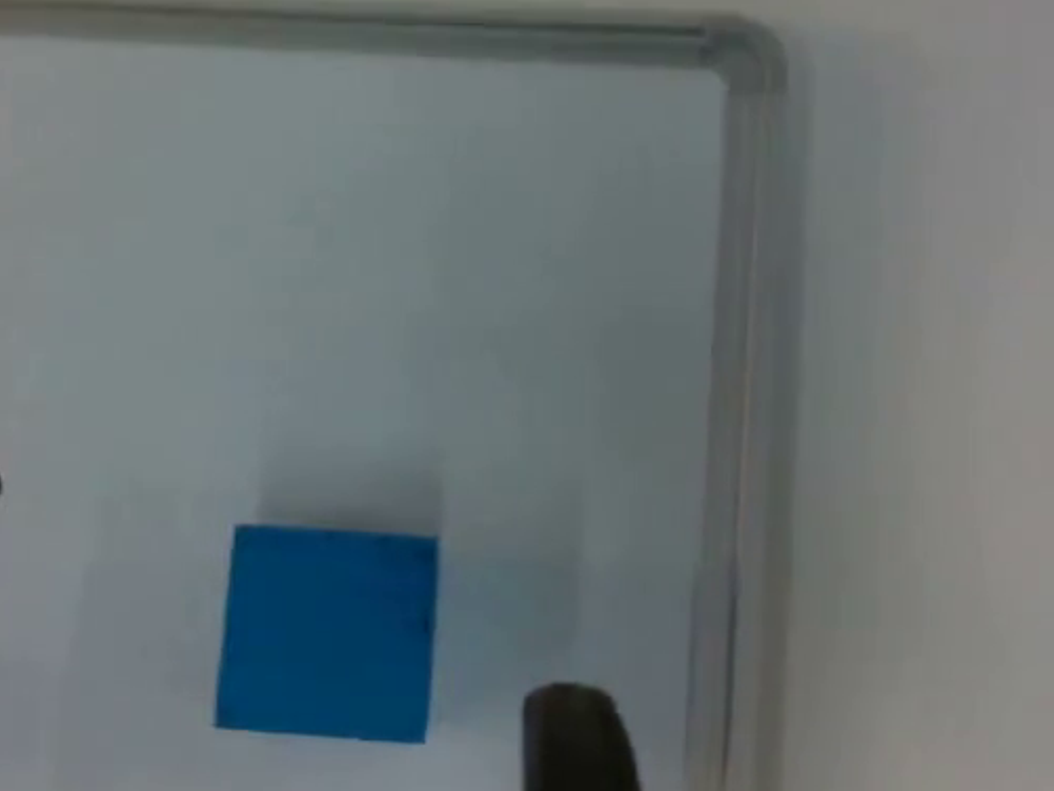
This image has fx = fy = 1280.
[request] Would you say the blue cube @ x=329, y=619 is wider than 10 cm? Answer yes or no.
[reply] no
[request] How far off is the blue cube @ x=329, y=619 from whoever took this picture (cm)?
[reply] ~30.6 cm
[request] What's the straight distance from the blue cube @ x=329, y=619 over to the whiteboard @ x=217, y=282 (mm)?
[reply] ~121 mm
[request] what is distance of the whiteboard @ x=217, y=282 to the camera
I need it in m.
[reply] ~0.379 m
